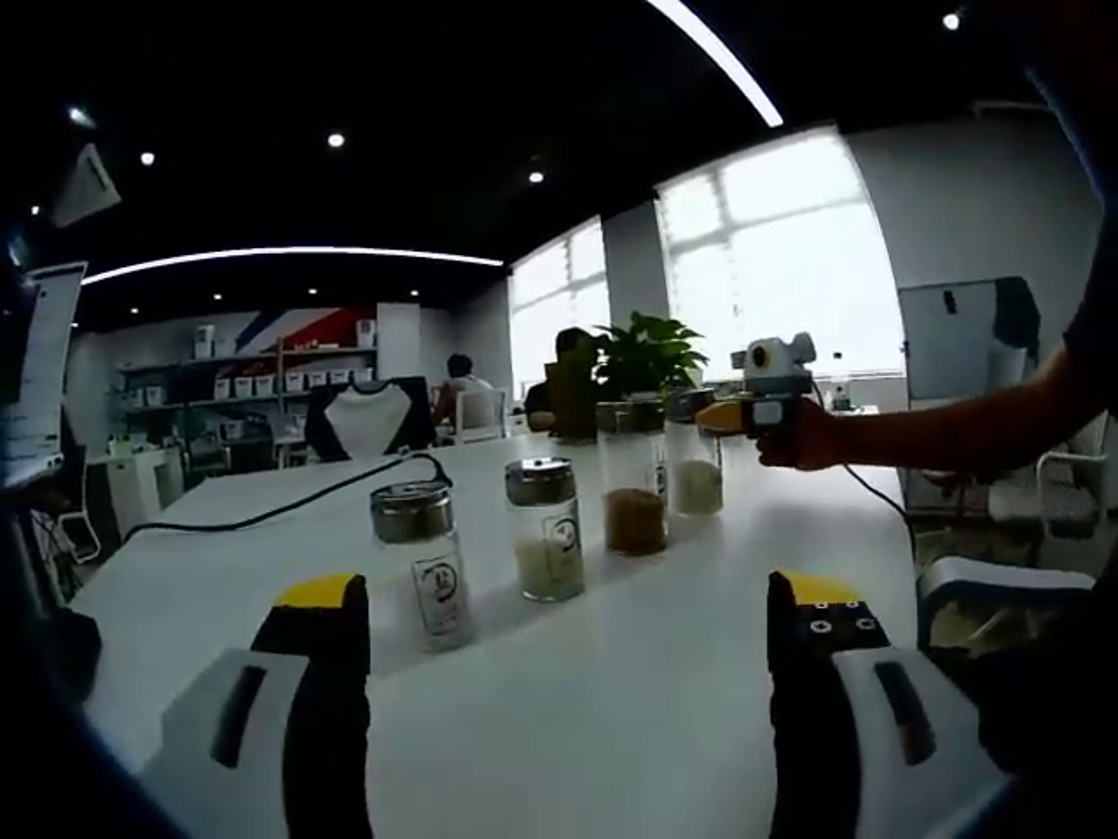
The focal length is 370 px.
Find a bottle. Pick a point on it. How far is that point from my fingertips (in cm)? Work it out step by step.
Where the fingertips would meet: at (564, 559), depth ≈ 12.4 cm
Bottle: at (542, 493), depth ≈ 21.1 cm
Forward = object depth − fingertip depth = 21.1 − 12.4 = 8.7 cm
Right of the fingertips ≈ -1.4 cm
Down from the fingertips ≈ -0.6 cm
Straight-line distance = √(forward² + right² + down²) = √(8.7² + (-1.4)² + (-0.6)²) = 8.8 cm
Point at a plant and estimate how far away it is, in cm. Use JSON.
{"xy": [647, 357], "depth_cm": 98.8}
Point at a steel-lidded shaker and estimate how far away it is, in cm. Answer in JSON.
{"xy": [692, 446], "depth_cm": 32.8}
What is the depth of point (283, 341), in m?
3.708
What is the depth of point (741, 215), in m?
2.181
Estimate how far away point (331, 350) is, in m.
3.995
